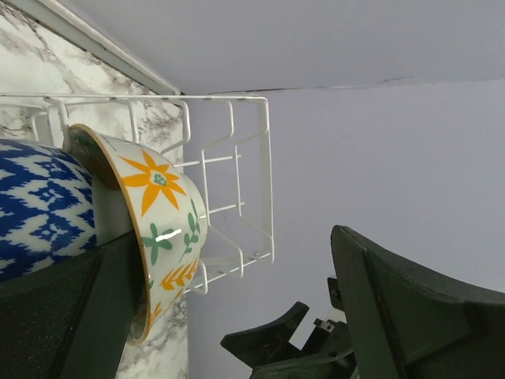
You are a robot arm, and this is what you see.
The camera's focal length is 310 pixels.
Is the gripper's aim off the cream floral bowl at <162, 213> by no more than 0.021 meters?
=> no
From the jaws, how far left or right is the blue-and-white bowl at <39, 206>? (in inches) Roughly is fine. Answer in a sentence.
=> The arm's lateral step to align the jaws with the blue-and-white bowl at <39, 206> is 3 inches left.
